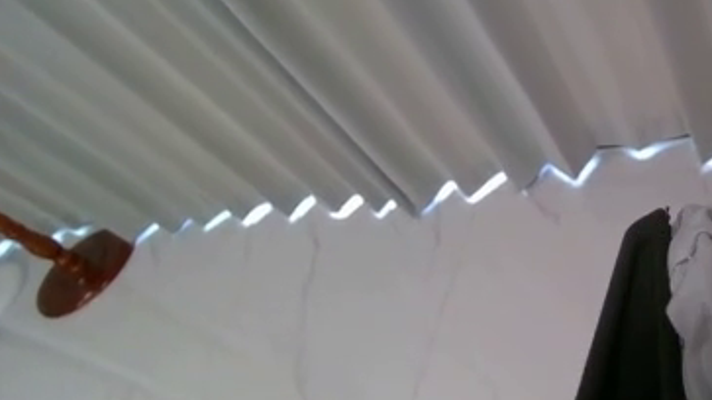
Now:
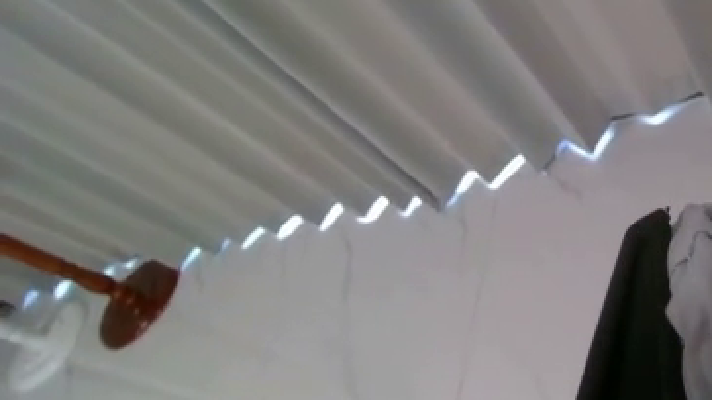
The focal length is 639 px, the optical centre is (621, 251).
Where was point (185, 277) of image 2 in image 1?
[138, 252]
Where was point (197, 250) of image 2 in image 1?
[155, 226]
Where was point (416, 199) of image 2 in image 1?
[392, 202]
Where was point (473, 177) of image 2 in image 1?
[452, 188]
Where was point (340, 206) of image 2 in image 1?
[312, 199]
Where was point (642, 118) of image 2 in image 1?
[628, 151]
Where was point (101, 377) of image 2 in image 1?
[33, 346]
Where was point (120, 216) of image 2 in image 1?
[80, 182]
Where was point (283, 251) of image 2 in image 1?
[247, 239]
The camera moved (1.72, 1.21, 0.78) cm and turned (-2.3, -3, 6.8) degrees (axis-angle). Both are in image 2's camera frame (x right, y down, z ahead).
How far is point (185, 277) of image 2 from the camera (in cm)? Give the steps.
In image 1: (138, 252)
Lens distortion: too large to triangulate
Depth by eye ≈ 236.7 cm
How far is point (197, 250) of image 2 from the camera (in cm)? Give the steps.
In image 1: (155, 226)
Lens distortion: too large to triangulate
Depth by eye ≈ 238.7 cm
